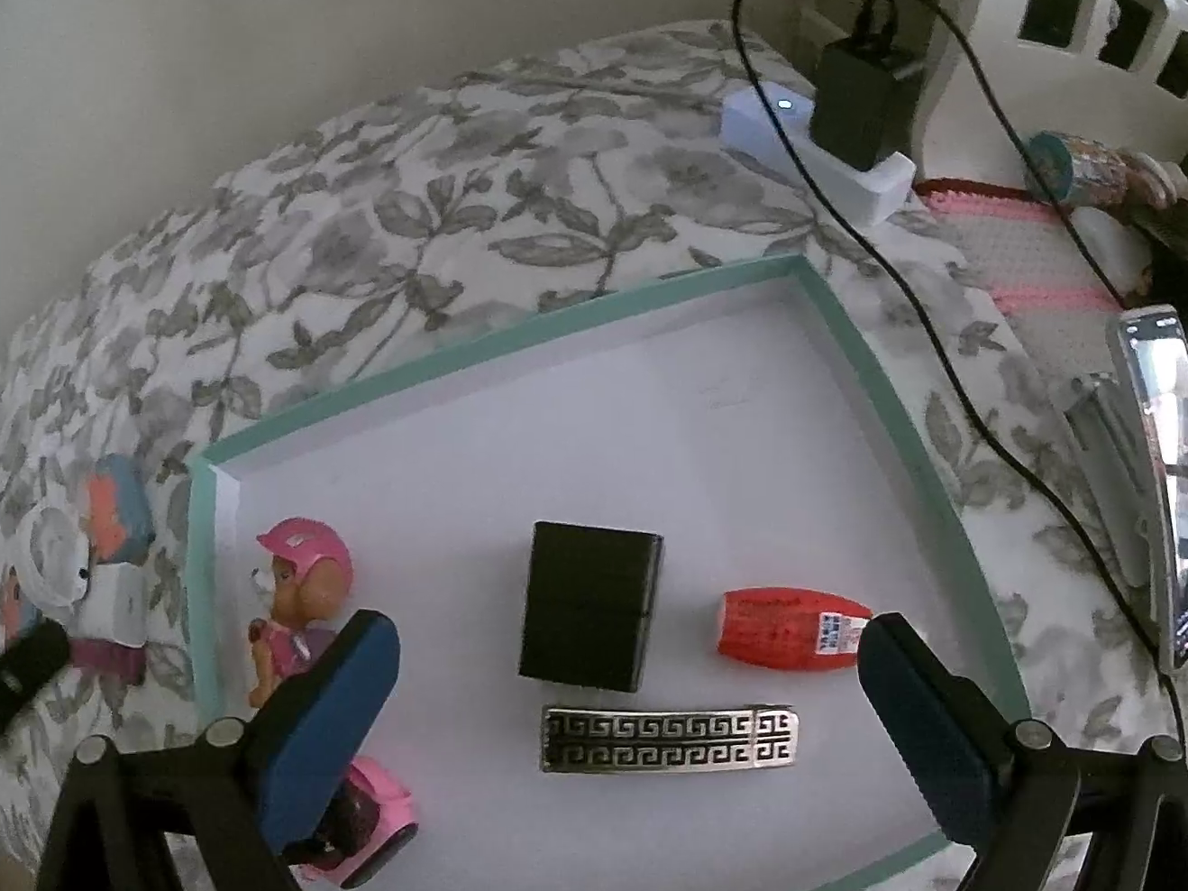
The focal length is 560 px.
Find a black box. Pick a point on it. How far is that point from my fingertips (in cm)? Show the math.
Where the fingertips would meet: pixel (627, 604), depth ≈ 12.9 cm
Black box: pixel (592, 607), depth ≈ 16.7 cm
Ahead = object depth - fingertip depth = 16.7 - 12.9 = 3.8 cm
Right of the fingertips ≈ -1.1 cm
Down from the fingertips ≈ 1.2 cm
Total distance = √(ahead² + right² + down²) = √(3.8² + (-1.1)² + 1.2²) = 4.1 cm
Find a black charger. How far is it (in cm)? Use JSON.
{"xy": [861, 97], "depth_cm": 21.1}
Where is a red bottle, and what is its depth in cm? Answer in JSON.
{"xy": [780, 622], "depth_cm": 16.8}
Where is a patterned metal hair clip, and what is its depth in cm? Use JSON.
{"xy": [669, 738], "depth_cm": 15.2}
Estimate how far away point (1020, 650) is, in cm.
17.3
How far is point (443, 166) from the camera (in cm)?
31.8
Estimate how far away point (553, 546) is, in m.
0.174
